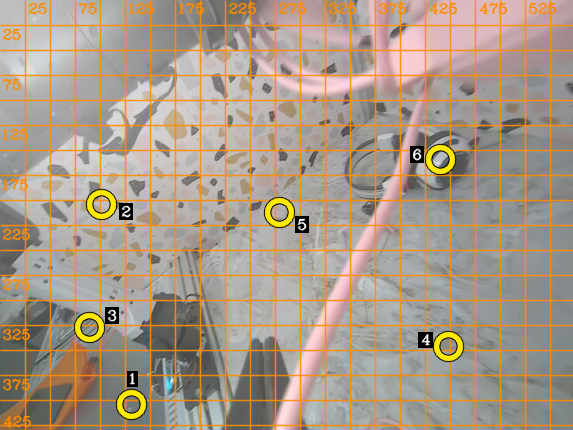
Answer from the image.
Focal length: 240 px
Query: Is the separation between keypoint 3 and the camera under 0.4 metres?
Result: Nope
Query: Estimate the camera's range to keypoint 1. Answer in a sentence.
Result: It's roughly 0.463 metres from the lens.
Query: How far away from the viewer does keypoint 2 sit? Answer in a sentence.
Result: Keypoint 2 sits about 0.577 metres away.
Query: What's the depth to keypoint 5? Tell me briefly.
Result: 0.674 metres.
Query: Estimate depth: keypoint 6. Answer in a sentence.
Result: I'd estimate 0.456 metres.
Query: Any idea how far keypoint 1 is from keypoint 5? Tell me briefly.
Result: Straight line: 0.516 metres.
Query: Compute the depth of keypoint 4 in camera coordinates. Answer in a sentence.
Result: It's about 0.347 metres away.
